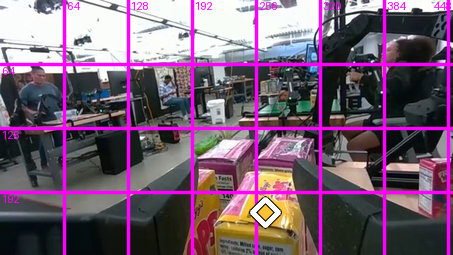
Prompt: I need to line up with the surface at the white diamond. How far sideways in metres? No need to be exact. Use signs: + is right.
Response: 0.01

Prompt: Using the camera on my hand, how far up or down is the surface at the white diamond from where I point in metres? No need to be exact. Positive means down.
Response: 0.03

